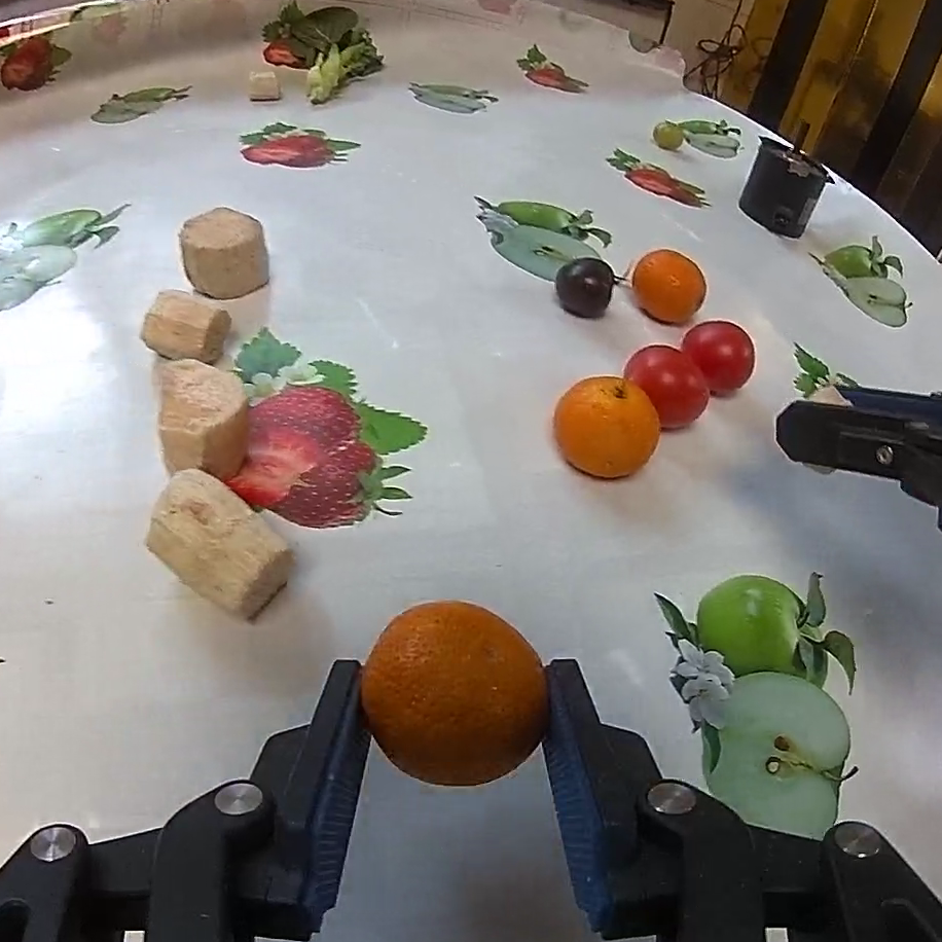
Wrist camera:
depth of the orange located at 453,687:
10.4 cm.
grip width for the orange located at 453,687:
3.3 cm.
